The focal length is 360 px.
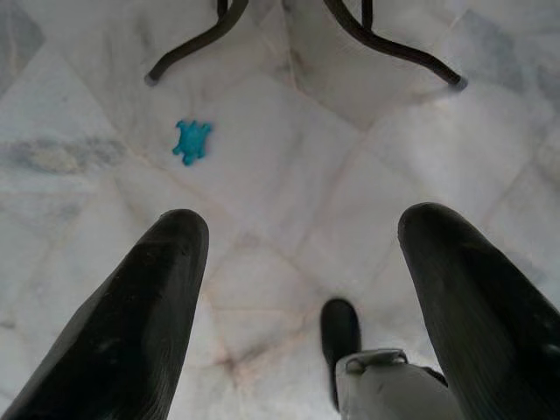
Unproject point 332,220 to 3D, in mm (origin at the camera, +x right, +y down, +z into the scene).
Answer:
(91, 21, 680)

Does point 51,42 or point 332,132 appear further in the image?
point 51,42

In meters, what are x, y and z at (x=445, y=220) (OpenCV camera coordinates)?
(0.041, 0.003, 0.090)

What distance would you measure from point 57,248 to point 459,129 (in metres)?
0.839

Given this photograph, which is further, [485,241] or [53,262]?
[53,262]

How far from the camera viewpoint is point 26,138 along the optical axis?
0.763 metres

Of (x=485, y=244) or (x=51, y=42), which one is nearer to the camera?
(x=485, y=244)

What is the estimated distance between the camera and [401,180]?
682 millimetres

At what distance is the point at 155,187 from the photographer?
0.714m

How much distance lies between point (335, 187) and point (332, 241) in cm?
10.5

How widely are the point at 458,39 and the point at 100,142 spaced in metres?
0.775

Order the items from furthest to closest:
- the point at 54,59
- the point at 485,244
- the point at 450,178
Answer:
the point at 54,59 > the point at 450,178 > the point at 485,244

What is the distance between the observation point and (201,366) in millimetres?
659

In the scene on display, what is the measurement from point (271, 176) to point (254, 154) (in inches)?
2.27

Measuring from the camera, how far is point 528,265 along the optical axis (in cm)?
64.1

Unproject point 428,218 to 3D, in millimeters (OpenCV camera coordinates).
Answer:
(39, 2, 95)

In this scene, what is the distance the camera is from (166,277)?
6.8 centimetres

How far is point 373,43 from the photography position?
57.4 centimetres

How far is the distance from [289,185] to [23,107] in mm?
623

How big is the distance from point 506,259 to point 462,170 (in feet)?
2.230

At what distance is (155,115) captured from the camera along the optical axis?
2.423 feet

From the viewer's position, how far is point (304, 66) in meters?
0.735

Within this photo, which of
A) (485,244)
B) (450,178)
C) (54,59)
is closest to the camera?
(485,244)
